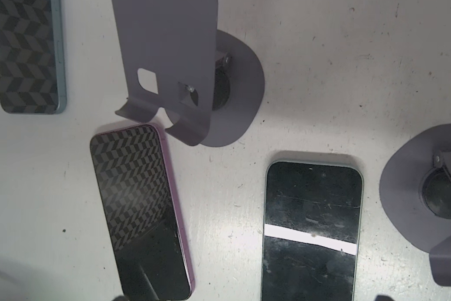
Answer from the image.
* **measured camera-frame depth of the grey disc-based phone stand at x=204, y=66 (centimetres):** 15.6
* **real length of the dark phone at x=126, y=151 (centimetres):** 14.6
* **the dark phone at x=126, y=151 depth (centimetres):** 25.4
